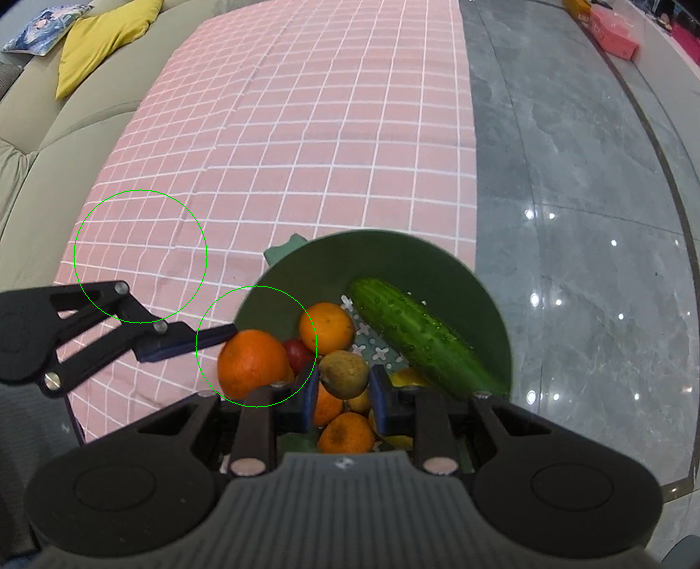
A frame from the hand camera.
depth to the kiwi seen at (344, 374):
132 millimeters
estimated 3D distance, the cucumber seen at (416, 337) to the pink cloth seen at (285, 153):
272 millimeters
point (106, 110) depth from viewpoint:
544 millimeters
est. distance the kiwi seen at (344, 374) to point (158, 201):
388 millimeters
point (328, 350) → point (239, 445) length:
191 millimeters
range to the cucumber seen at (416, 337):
208 millimeters
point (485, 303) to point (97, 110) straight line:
948 millimeters
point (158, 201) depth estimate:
376 millimeters
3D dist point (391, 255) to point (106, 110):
824 millimeters
